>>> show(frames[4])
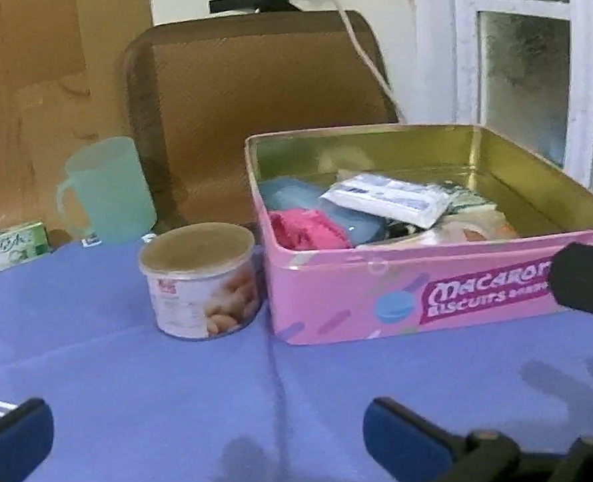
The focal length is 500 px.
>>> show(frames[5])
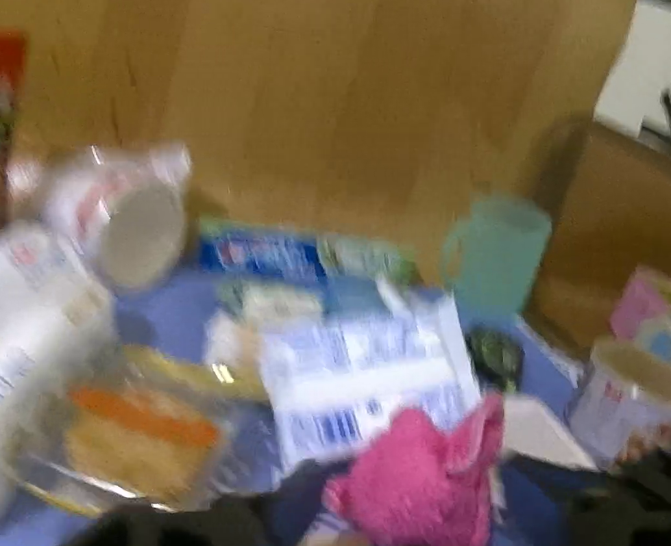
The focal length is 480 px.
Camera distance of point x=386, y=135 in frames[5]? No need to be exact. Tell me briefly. Around 48 centimetres.
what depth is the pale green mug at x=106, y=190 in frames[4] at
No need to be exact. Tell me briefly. Close to 49 centimetres.
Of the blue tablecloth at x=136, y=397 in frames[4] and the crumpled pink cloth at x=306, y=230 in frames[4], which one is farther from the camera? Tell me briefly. It would be the crumpled pink cloth.
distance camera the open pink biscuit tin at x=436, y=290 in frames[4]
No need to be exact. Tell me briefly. The open pink biscuit tin at x=436, y=290 in frames[4] sits about 32 centimetres away.
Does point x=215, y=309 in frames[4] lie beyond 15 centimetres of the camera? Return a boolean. true
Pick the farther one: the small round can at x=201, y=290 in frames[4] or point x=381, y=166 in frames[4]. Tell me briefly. The more distant is point x=381, y=166 in frames[4].
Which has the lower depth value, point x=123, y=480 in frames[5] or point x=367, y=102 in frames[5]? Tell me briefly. Point x=123, y=480 in frames[5] is nearer the lens.
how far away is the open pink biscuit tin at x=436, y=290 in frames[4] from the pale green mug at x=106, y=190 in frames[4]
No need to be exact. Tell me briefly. My estimate is 35 centimetres.
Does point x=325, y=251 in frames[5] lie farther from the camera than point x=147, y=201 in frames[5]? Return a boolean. true
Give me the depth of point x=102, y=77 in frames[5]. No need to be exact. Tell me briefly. Maybe 42 centimetres.
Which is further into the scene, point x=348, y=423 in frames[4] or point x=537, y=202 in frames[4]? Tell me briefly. Point x=537, y=202 in frames[4] is farther.
